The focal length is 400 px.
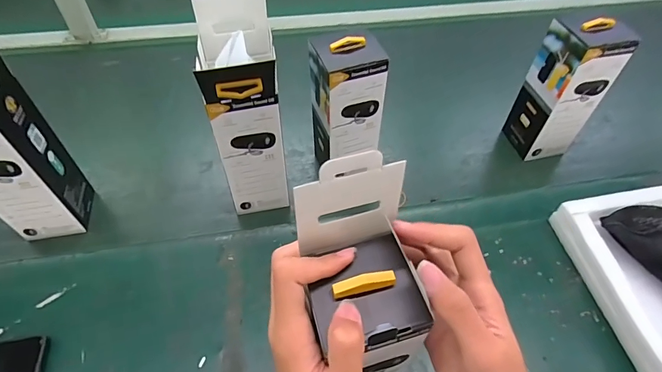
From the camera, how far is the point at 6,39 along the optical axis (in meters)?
0.817

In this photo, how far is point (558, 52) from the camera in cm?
53.4

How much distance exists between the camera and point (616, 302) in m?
0.445

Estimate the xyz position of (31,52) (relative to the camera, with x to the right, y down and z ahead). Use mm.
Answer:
(-610, -271, 814)

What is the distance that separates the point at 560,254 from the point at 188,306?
0.473 m

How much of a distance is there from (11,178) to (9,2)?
765mm

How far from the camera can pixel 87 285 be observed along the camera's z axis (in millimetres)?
478

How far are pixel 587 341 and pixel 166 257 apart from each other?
1.656 ft

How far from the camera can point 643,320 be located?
16.66 inches

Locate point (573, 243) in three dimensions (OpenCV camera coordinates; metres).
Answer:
(0.311, 0.074, 0.513)

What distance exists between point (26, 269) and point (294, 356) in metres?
0.418

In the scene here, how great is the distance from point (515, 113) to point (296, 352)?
552 millimetres

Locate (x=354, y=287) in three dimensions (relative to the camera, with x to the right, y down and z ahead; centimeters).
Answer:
(1.6, 6.7, 26.5)

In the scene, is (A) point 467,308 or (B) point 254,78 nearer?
(A) point 467,308

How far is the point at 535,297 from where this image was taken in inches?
19.04

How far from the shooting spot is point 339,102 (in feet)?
1.592

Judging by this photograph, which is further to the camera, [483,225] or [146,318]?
[483,225]

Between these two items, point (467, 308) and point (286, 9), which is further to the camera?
point (286, 9)

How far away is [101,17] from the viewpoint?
3.482ft

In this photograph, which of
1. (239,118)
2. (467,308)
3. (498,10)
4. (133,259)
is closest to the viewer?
(467,308)

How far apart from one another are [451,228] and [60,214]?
0.473m

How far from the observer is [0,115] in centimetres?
40.2

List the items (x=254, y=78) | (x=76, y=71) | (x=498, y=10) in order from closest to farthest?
(x=254, y=78) < (x=76, y=71) < (x=498, y=10)
